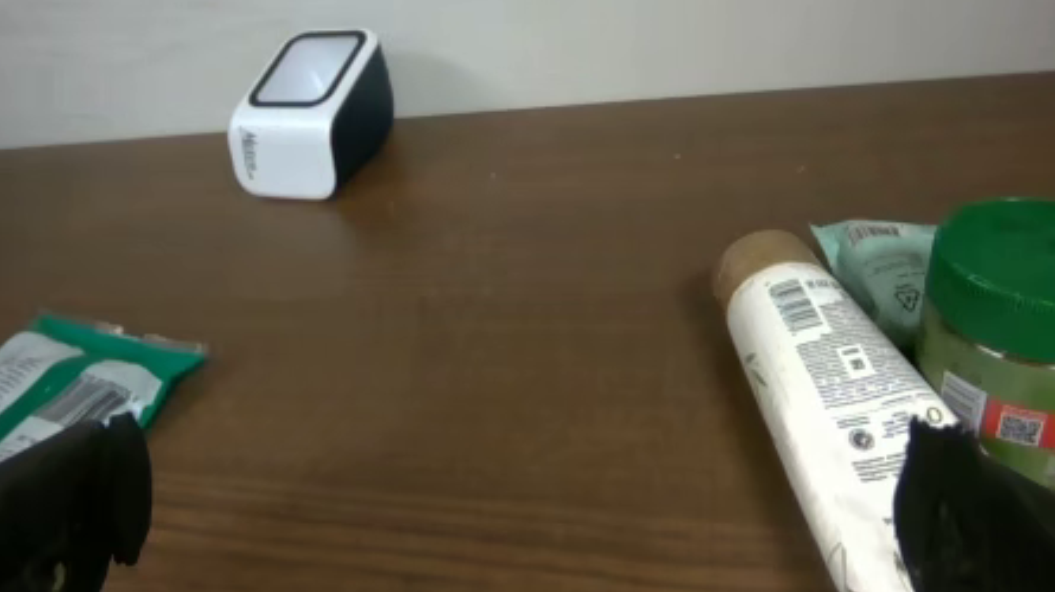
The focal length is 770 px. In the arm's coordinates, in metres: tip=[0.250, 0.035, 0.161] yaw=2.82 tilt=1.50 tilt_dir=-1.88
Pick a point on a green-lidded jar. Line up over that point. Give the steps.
Green-lidded jar: pixel (1053, 275)
Going straight down, the gripper lands: below the picture
Error right in the picture: about 0.161 m
Error up in the picture: about 0.134 m
Picture right, in the arm's axes = (cos(yaw), sin(yaw)) = (cos(2.82), sin(2.82)) = (-0.949, 0.316)
Picture up, in the arm's axes = (-sin(yaw), cos(yaw)) = (-0.316, -0.949)
Move = error right * picture right + error up * picture up = 0.161 * (-0.949, 0.316) + 0.134 * (-0.316, -0.949) = (-0.195, -0.076) m
Goal = tip + move = (0.250, 0.035) + (-0.195, -0.076) = (0.055, -0.041) m
Length of the move = sqrt((-0.195)^2 + (-0.076)^2) = 0.209 m
Already lined up (within 0.02 m)? 0.209 >= 0.02, so no
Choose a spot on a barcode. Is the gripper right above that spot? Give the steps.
Barcode: pixel (93, 396)
Going straight down, the gripper lands: below the picture
Error right in the picture: about -0.231 m
Error up in the picture: about 0.214 m
Picture right, in the arm's axes = (cos(yaw), sin(yaw)) = (cos(2.82), sin(2.82)) = (-0.949, 0.316)
Picture up, in the arm's axes = (-sin(yaw), cos(yaw)) = (-0.316, -0.949)
Move = error right * picture right + error up * picture up = -0.231 * (-0.949, 0.316) + 0.214 * (-0.316, -0.949) = (0.152, -0.276) m
Goal = tip + move = (0.250, 0.035) + (0.152, -0.276) = (0.402, -0.241) m
Length of the move = sqrt(0.152^2 + (-0.276)^2) = 0.315 m
Lined up (within 0.02 m)? 0.315 >= 0.02, so no
